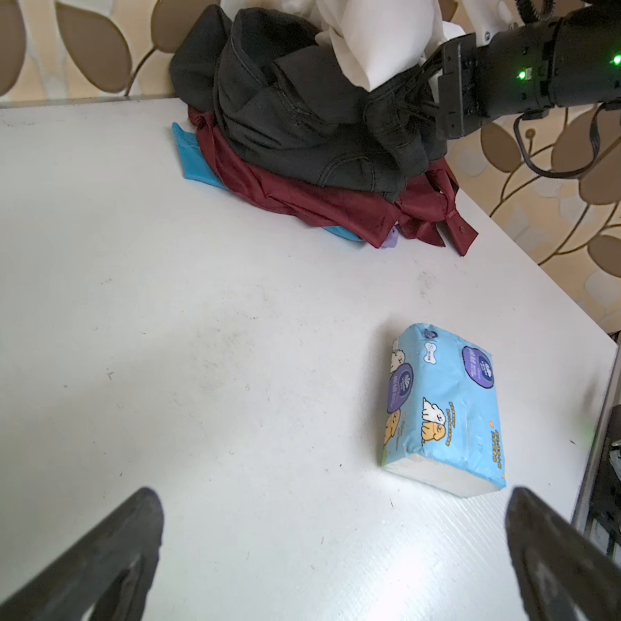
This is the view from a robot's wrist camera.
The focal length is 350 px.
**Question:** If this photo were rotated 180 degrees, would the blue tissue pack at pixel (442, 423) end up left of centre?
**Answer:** yes

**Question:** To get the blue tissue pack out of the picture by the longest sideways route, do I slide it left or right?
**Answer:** left

